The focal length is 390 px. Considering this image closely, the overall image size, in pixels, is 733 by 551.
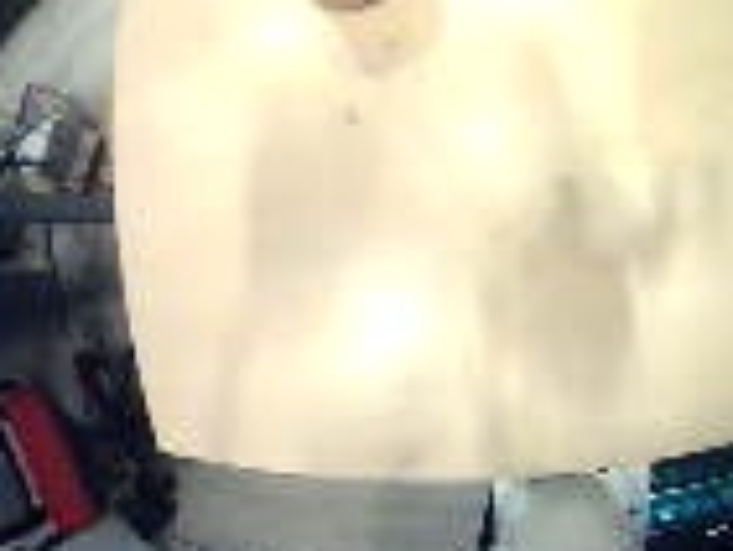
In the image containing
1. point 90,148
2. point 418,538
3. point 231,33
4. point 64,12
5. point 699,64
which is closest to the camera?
point 699,64

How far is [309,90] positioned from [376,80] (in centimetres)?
5.9

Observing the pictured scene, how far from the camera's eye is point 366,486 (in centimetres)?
118.0

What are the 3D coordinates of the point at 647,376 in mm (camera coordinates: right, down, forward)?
(193, 75, 229)

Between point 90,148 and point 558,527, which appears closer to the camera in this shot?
point 558,527

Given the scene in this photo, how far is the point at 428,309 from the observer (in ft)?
0.917

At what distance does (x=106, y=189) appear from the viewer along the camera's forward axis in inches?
56.55

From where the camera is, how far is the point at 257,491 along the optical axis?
1336mm

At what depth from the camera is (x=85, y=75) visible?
1459mm

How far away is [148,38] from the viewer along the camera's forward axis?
362 mm

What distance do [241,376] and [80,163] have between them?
5.338 feet

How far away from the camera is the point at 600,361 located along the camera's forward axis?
240mm

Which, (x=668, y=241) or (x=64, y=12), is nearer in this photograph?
(x=668, y=241)

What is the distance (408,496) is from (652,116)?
122.7cm

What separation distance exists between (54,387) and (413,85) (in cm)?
226.7

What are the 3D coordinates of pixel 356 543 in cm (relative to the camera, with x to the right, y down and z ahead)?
(-4.4, 94.1, 122.2)

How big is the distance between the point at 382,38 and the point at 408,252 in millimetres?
170

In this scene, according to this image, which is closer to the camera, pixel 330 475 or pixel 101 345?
pixel 330 475

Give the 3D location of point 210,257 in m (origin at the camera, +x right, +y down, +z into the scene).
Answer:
(-0.144, -0.015, 0.345)

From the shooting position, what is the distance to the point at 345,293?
301 millimetres

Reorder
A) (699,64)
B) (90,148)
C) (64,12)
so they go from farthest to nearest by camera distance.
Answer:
(64,12)
(90,148)
(699,64)

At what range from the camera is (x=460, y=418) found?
0.279 metres

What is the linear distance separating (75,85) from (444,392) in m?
2.163
